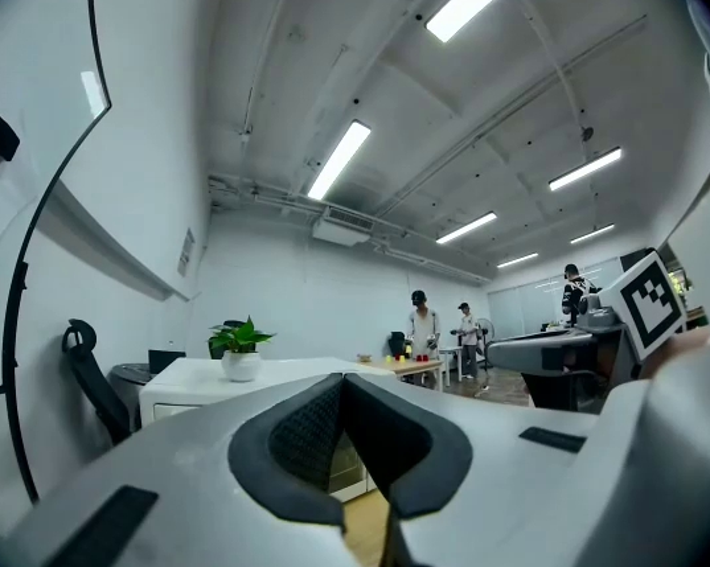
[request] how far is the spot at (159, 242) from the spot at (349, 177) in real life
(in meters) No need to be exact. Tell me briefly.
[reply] From the spot at (349, 177) to the spot at (159, 242) it is 2.62 meters.
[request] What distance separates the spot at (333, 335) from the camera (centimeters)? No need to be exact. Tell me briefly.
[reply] In this image, the depth of the spot at (333, 335) is roughly 343 centimeters.
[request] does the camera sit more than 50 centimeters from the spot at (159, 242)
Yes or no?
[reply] yes
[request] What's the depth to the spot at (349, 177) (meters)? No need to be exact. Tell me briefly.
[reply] Measured from the camera, the spot at (349, 177) is 2.86 meters away.
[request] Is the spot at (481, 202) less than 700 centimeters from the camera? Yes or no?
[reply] yes
